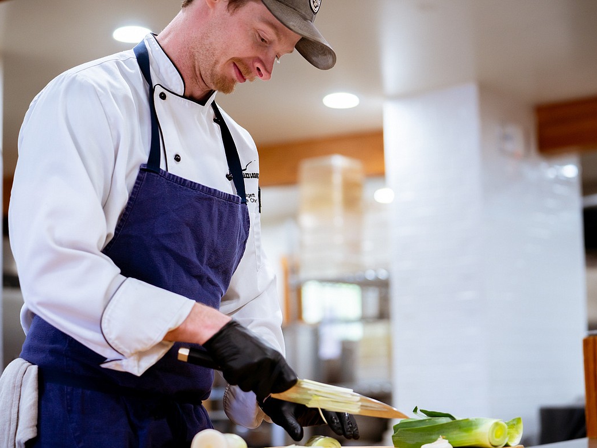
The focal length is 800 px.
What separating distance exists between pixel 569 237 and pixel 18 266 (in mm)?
5184

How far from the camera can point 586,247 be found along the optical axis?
676cm

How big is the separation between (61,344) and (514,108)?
4755 mm

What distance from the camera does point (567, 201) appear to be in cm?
599

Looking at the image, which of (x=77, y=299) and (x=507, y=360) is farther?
(x=507, y=360)

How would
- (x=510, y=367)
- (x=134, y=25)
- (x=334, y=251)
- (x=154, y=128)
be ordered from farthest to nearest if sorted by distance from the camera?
(x=334, y=251) → (x=510, y=367) → (x=134, y=25) → (x=154, y=128)

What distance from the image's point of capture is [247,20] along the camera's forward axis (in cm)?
165

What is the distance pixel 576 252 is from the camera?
5.92m

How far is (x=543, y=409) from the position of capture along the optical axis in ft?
17.3

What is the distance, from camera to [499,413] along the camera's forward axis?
510 cm

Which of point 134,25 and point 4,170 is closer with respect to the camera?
point 134,25

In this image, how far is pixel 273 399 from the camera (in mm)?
1727

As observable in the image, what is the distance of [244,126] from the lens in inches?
246

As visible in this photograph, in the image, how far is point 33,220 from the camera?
4.35 feet

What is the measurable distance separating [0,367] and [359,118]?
345cm

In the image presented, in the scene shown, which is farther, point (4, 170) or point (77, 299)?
point (4, 170)

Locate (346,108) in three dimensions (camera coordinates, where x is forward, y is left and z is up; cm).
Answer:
(585, -35, 85)

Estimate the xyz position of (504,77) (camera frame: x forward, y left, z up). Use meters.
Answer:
(5.23, -1.35, 0.96)

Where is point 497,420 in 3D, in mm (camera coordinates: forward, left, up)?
(1545, -385, -381)

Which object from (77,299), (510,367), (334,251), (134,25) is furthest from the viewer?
(334,251)

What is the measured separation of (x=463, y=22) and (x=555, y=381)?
2749mm

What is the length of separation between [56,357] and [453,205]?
4128 mm

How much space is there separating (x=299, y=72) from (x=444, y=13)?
3.82 feet
